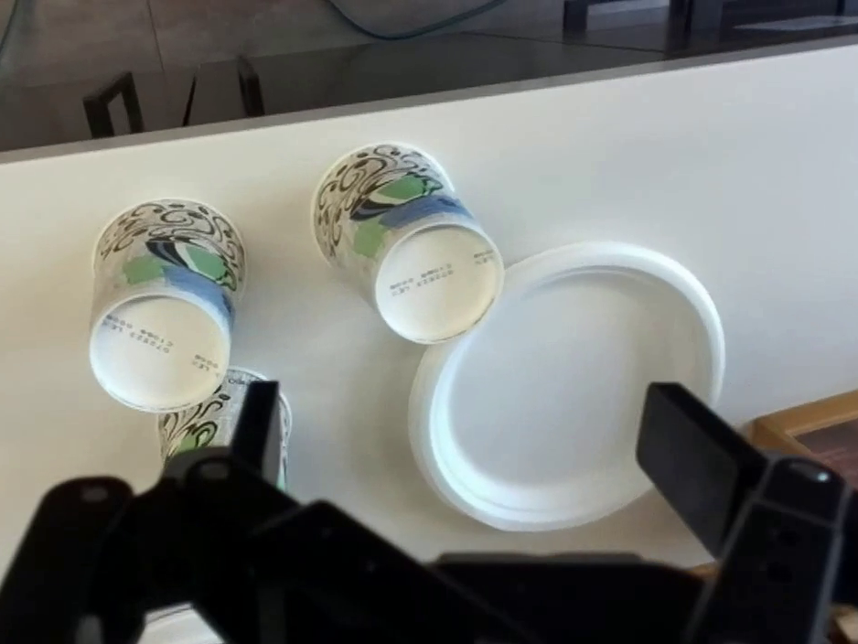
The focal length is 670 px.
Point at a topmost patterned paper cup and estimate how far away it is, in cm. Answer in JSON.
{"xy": [402, 236], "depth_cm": 28.9}
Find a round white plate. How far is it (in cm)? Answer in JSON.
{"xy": [602, 326], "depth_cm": 45.6}
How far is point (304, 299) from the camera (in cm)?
41.6
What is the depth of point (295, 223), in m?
0.395
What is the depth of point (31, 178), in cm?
36.2
